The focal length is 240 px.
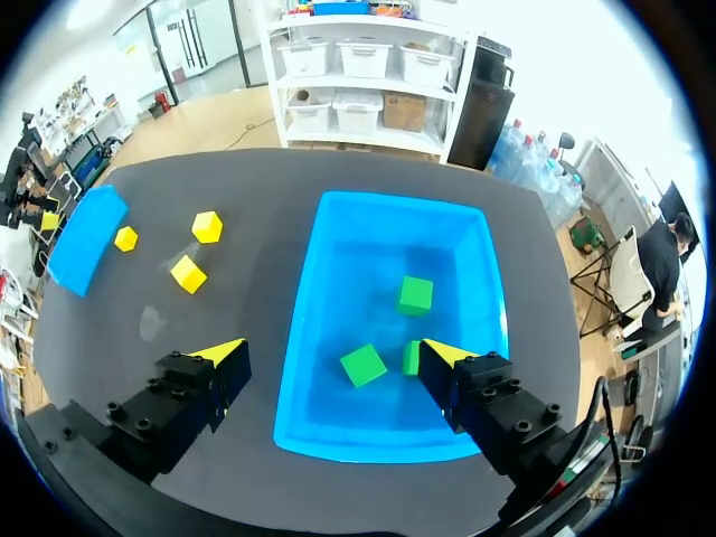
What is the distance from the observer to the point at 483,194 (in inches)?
12.99

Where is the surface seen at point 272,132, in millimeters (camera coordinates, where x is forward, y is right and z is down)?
(1672, -581, -1051)

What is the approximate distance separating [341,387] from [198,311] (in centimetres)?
18.6

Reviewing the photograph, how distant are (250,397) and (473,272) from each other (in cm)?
25.9

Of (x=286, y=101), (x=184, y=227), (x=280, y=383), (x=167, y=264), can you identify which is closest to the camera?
(x=280, y=383)

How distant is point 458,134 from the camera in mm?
1250

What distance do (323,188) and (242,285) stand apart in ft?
0.581

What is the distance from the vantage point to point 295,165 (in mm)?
362

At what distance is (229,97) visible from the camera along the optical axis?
228.6 cm

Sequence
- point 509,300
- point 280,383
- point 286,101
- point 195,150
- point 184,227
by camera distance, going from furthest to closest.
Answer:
point 195,150 > point 286,101 > point 184,227 > point 509,300 > point 280,383

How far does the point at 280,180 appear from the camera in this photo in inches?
13.55

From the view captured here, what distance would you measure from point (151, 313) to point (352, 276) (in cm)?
27.6

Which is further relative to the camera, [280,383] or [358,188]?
[358,188]

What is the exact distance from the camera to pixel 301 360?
165mm

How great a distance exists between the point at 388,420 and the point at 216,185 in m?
0.416

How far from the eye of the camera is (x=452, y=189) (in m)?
0.332

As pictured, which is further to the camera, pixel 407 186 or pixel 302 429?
pixel 407 186

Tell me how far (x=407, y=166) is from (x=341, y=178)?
0.114m

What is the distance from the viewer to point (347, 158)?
0.367m

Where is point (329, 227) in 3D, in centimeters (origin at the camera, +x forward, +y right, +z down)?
(23.8, -1.4, -3.4)

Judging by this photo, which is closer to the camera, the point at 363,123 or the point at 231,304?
the point at 231,304

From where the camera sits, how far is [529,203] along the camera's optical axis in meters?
0.326

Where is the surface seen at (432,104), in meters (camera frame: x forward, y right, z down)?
(1.275, 0.607, -1.069)
